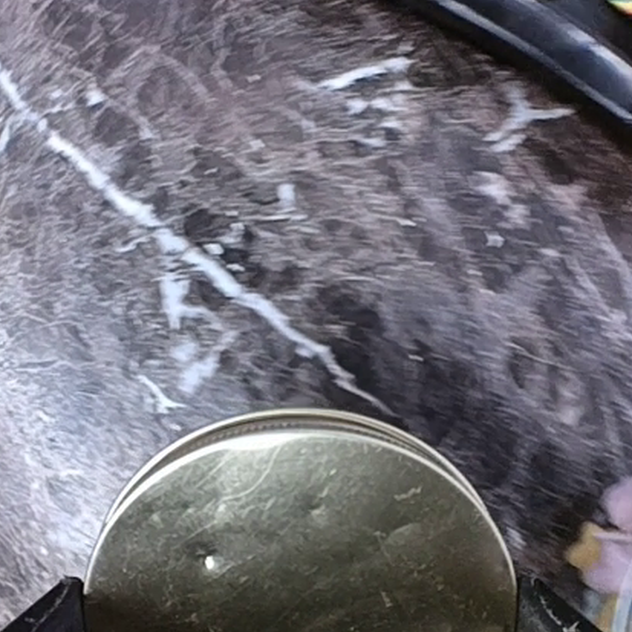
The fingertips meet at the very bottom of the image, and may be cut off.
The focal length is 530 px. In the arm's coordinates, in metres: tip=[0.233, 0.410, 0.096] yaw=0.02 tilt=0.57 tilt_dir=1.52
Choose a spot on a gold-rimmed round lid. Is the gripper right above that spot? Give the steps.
Gold-rimmed round lid: at (288, 568)
Where the gripper would land: (298, 613)
Gap right in the picture ≈ -0.003 m
Gap up in the picture ≈ 0.013 m
Picture right, in the arm's axes = (cos(yaw), sin(yaw)) = (cos(0.02), sin(0.02)) = (1.000, 0.020)
Picture up, in the arm's axes = (-sin(yaw), cos(yaw)) = (-0.020, 1.000)
Move = gap right × picture right + gap up × picture up = -0.003 × (1.000, 0.020) + 0.013 × (-0.020, 1.000) = (-0.003, 0.013) m
Target = tip + move = (0.233, 0.410) + (-0.003, 0.013) = (0.230, 0.423) m
Length of the move = √((-0.003)² + 0.013²) = 0.013 m
Lined up (within 0.02 m)? 0.013 < 0.02, so yes
